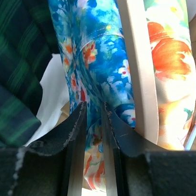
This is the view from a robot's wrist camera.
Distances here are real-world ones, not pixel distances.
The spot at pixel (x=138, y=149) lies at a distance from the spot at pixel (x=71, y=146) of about 29 mm.
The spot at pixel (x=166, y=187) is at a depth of 34 mm.
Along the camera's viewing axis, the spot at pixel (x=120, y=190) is 67 mm out.
